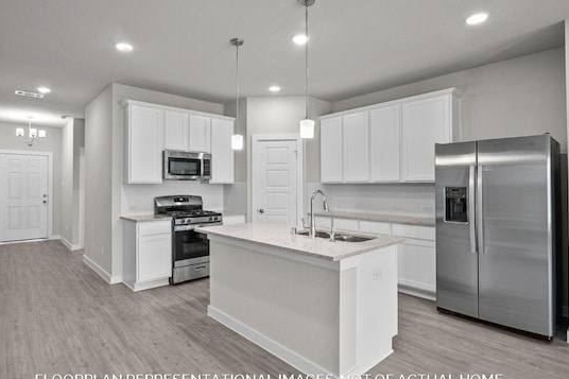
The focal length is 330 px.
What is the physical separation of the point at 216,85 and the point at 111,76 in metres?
1.39

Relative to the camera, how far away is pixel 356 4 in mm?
2650

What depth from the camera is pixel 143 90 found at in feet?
16.0

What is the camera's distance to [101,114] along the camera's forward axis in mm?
5041

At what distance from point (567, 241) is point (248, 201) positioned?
3.96 m

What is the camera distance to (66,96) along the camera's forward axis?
520 cm

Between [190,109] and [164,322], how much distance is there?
333 centimetres

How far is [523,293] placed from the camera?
314cm

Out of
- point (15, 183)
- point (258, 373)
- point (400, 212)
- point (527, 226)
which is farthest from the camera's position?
point (15, 183)

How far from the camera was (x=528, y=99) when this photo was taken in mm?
3835

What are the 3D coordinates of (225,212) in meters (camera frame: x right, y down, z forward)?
(-0.98, 0.38, 5.44)

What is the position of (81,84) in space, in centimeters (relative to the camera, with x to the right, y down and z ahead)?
(-293, -151, 459)

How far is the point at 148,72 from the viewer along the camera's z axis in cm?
416

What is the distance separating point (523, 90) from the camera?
386cm

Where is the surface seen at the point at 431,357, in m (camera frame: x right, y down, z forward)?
(1.16, 1.33, 2.77)

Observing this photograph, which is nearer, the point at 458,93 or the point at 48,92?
the point at 458,93

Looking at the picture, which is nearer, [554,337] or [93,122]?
[554,337]

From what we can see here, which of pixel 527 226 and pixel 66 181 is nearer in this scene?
pixel 527 226

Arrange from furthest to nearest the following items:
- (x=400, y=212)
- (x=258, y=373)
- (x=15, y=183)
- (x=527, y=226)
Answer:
(x=15, y=183) > (x=400, y=212) > (x=527, y=226) > (x=258, y=373)

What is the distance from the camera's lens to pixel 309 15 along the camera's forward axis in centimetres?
281

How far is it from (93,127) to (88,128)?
0.42 meters

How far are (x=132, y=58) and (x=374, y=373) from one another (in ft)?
12.7

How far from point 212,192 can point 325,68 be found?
2.88m
